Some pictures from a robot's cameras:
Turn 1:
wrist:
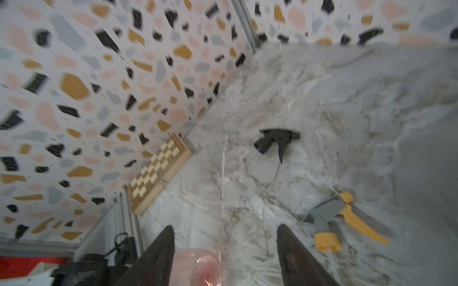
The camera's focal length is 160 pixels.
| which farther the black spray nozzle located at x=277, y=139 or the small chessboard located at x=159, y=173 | the small chessboard |
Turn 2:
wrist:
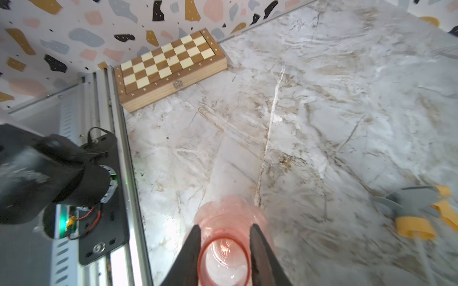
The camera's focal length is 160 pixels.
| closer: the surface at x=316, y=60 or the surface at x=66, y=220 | the surface at x=66, y=220 |
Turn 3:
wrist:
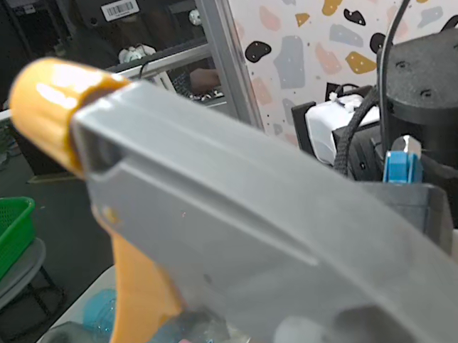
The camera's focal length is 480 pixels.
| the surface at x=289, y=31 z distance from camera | 65.1 centimetres |
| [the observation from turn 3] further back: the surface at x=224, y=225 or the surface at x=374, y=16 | the surface at x=374, y=16 |
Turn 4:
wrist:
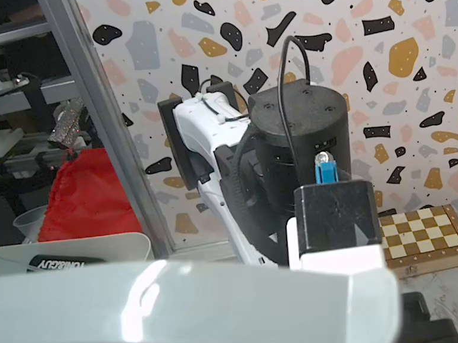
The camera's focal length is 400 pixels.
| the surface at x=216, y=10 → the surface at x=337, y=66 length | 20.4 centimetres |
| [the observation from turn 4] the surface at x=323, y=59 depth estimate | 64.4 centimetres |
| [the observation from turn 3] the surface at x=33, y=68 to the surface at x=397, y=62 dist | 15.5 centimetres |
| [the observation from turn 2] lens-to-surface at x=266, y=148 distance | 27.9 centimetres |
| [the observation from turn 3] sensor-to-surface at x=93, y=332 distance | 79.7 centimetres |
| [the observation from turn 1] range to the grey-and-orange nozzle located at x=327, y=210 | 24.4 centimetres |
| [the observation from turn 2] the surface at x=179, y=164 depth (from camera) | 28.5 centimetres |
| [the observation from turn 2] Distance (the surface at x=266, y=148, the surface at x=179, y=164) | 15.5 centimetres |
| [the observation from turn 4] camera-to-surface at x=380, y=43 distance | 61.7 centimetres |
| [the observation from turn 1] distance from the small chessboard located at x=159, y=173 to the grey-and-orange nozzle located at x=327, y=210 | 44.3 centimetres |
